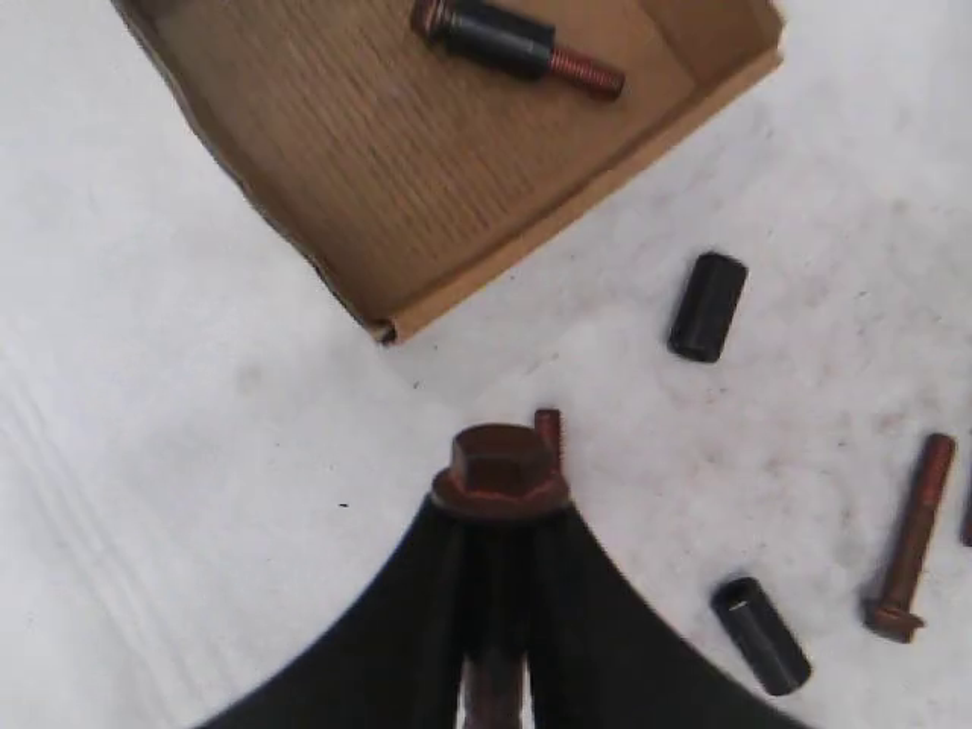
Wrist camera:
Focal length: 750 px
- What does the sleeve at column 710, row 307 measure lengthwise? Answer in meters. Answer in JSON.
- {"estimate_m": 0.036}
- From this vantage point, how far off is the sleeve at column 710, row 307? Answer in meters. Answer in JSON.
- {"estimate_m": 0.250}
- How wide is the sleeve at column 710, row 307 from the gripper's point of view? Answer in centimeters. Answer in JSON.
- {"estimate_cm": 1.7}
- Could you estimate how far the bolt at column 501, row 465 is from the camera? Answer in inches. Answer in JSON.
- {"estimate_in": 4.0}
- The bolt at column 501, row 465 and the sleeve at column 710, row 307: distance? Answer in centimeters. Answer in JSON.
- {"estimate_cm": 16.8}
